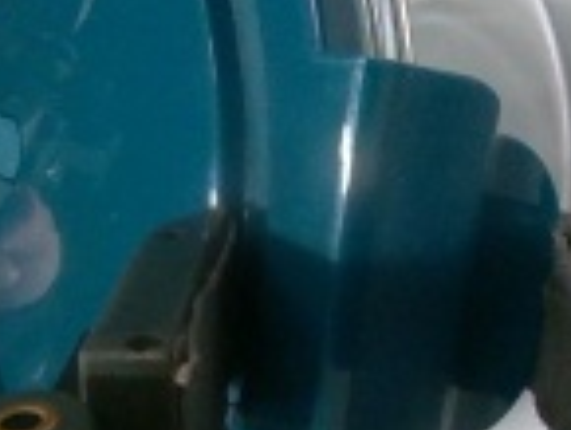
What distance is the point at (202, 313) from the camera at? The depth is 8.2 centimeters.
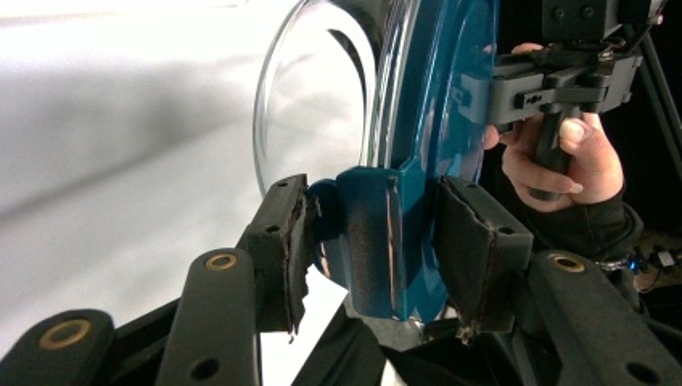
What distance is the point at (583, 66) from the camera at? The depth is 20.4 centimeters.
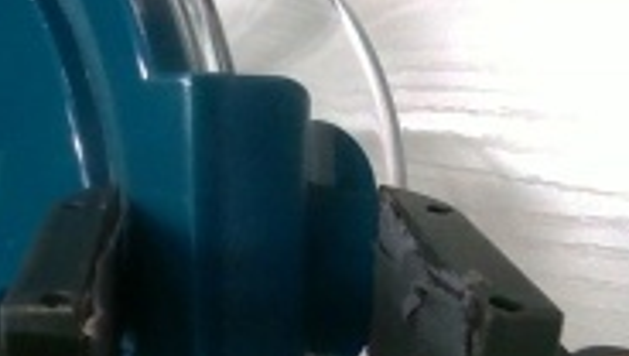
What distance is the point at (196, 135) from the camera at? The depth is 9.1 centimeters.
